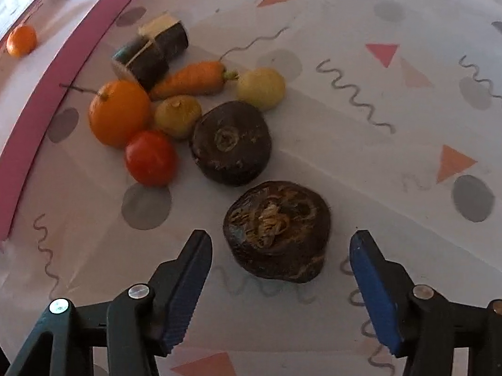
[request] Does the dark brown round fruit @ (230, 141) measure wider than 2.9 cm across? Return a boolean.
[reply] True
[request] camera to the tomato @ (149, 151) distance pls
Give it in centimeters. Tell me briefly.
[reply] Roughly 13.7 cm.
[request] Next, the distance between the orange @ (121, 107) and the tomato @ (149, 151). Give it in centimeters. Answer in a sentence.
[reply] They're about 3.3 cm apart.
